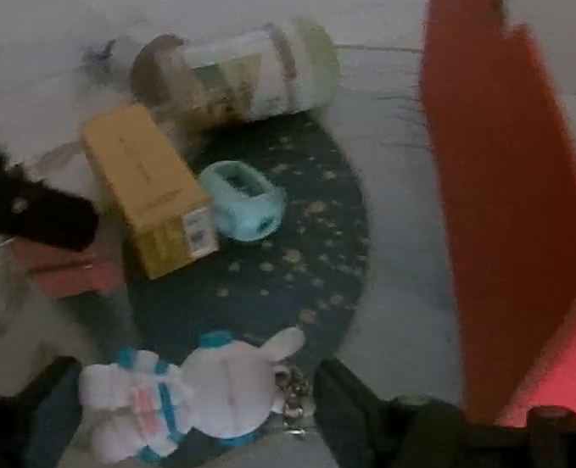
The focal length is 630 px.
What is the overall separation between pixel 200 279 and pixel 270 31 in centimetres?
11.6

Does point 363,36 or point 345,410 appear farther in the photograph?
point 363,36

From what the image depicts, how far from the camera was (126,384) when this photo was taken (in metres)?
0.125

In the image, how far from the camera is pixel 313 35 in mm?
272

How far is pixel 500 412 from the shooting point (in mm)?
161

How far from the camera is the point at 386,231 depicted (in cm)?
25.3

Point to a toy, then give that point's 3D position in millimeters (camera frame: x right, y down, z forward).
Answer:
[190,397], at (-20, 35, 131)

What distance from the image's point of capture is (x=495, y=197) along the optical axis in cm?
18.5

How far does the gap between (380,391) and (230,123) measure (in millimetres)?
141

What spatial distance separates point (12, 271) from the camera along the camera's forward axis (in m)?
0.236

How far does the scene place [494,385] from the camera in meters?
0.170

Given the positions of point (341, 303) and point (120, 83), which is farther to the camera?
point (120, 83)

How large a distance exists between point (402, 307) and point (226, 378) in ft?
0.364

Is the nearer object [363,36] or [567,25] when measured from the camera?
[567,25]

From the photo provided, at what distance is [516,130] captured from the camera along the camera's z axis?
0.543 feet

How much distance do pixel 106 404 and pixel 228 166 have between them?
0.143 meters

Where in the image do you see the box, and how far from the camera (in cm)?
(512,189), 16.7 cm

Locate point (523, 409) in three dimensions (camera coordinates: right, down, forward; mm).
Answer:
(62, 45, 151)

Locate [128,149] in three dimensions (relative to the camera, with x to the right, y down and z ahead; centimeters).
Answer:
(-6.2, -3.3, 24.0)
